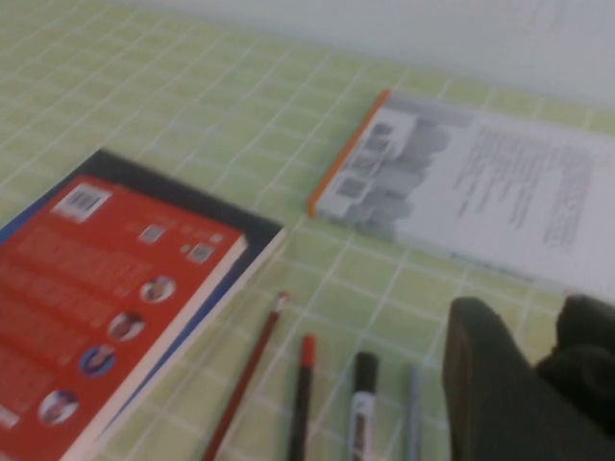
I want to know how far pixel (373, 171) is from the camera. In millimetres, please. Return JSON.
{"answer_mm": 522}
Roughly how much farther back than pixel (55, 368) is pixel (20, 237), in millimetres? Return JSON.
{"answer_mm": 87}
How much more distant from the viewpoint is pixel (163, 141) than pixel (451, 239), in millimetres? Return JSON.
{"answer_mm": 143}
